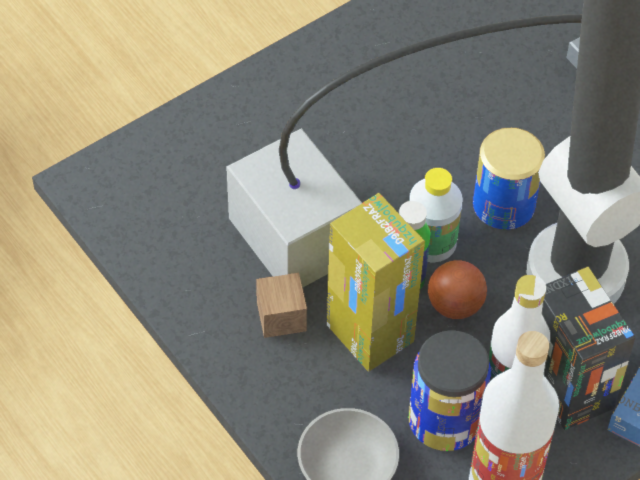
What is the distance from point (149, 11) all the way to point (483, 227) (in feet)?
4.406

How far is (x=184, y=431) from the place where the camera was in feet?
9.569

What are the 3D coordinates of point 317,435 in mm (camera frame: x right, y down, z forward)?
(-3, 214, 2041)

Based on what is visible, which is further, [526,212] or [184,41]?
[184,41]

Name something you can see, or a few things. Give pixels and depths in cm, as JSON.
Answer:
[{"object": "bottle", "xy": [517, 417], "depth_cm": 183.8}, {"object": "cube", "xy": [281, 305], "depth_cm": 209.3}]

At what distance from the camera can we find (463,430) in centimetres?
200.9

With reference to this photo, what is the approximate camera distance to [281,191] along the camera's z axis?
210.8 cm

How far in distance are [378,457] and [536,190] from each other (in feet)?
1.228

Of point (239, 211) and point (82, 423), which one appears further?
point (82, 423)

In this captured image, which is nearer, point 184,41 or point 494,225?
point 494,225

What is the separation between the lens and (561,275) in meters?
2.134

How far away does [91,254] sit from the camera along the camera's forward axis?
86.49 inches

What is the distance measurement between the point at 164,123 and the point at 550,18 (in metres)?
0.503

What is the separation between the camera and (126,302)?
2.173 metres

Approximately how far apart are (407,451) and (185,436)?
0.919 meters

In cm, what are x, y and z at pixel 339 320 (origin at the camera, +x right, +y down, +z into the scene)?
(2.2, 9.0, 209.3)

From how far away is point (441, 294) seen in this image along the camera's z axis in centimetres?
209.9

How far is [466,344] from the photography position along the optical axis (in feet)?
6.463
